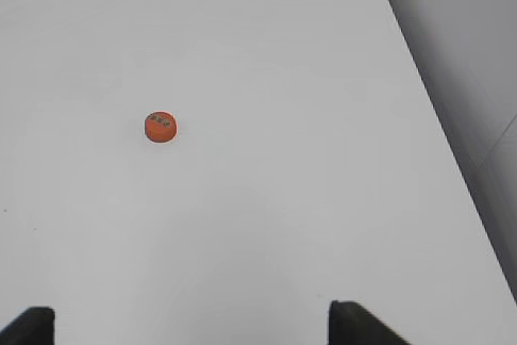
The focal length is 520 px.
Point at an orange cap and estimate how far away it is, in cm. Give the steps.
Location: (160, 122)
Edge pixels: (145, 127), (176, 127)
Span in the image = 176 - 145 = 31 px
Physical span ~ 2.8 cm
Distance = focal length * physical span / span in the image = 520 * 2.8 / 31 = 47.0 cm
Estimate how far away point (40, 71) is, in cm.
52.5
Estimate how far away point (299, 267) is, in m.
0.414
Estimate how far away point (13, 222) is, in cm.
42.5
